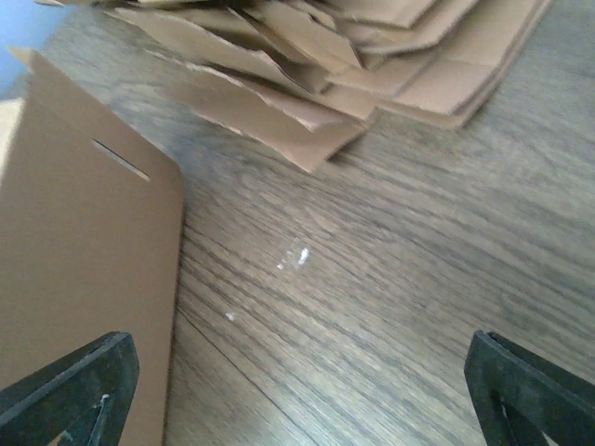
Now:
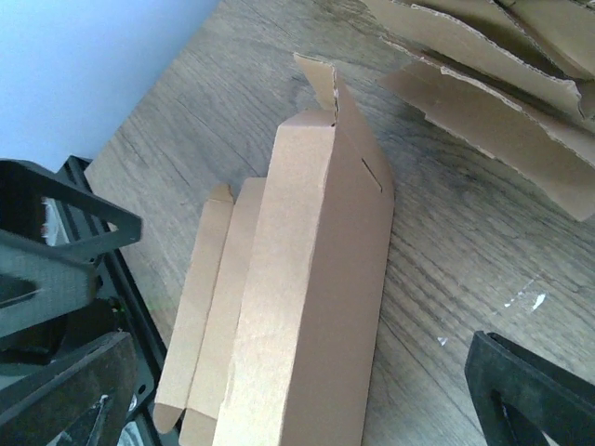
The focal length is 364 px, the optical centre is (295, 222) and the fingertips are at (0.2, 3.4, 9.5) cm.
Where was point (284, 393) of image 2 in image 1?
out of view
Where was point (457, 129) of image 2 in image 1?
[217, 117]
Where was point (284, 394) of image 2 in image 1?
out of view
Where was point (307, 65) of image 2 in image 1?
[16, 52]
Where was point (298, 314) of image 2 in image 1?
out of view
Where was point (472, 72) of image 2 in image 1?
[219, 67]
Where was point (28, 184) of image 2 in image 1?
out of view
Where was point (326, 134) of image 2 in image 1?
[17, 106]
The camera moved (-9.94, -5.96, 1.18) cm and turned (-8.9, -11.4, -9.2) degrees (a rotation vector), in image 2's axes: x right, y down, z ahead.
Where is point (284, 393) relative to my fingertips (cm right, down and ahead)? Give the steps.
In image 1: out of view, so can't triangulate
Estimated depth: about 14.3 cm
Right of the camera = (x - centre x) * depth / focal length = (284 - 295) * 14.3 / 364 = -0.4 cm
Down from the camera = (y - centre y) * depth / focal length = (393 - 222) * 14.3 / 364 = 6.7 cm
Offset = (right, down, depth) - fingertips = (-0.4, 6.7, 14.3) - (0.2, 3.4, 9.5) = (-0.6, 3.3, 4.8) cm
Would closing now pinch that exact spot? no
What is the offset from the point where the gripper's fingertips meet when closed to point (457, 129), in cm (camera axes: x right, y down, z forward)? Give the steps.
In image 1: (217, 117)
Lens distortion: small
Without the rotation = (217, 117) rotated by (8.9, 11.4, 9.2) degrees = (311, 49)
Shift in x = 311 - 457 = -146 px
Pixels from centre = 311 - 295 = 16 px
Depth = (focal length * move right - pixels from centre * move ahead) / shift = (364 * (-9.94) - 16 * 1.18) / (-146) = (-3618.16 - 18.88) / (-146) = -3637.04 / (-146) = 24.9 cm
Right of the camera = (x - centre x) * depth / focal length = (457 - 295) * 24.9 / 364 = 11.1 cm
Down from the camera = (y - centre y) * depth / focal length = (129 - 222) * 24.9 / 364 = -6.4 cm
Offset = (right, down, depth) - fingertips = (11.1, -6.4, 24.9) - (0.2, 3.4, 9.5) = (10.9, -9.8, 15.4) cm
Would closing now pinch that exact spot? no
